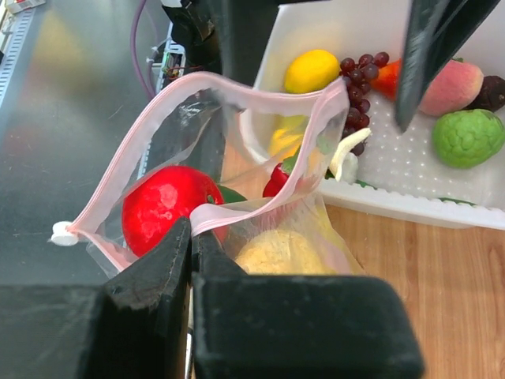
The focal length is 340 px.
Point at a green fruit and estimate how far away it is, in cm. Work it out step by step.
Position in the image: (469, 130)
Endpoints: (463, 111), (476, 164)
Size in pixels = √((476 - 463)² + (164 - 111)²) = 55 px
Physical size ≈ 6.8 cm
Depth = focal length · physical size / size in pixels = 340 · 6.8 / 55 = 42.0 cm
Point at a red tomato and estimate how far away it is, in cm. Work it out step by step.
Position in the image: (178, 189)
Endpoints: (123, 230), (207, 176)
Size in pixels = √((207 - 123)² + (230 - 176)²) = 100 px
Physical size ≈ 7.1 cm
Depth = focal length · physical size / size in pixels = 340 · 7.1 / 100 = 24.1 cm
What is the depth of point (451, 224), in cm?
40.3
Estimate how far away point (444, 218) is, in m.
0.306
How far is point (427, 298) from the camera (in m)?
0.415
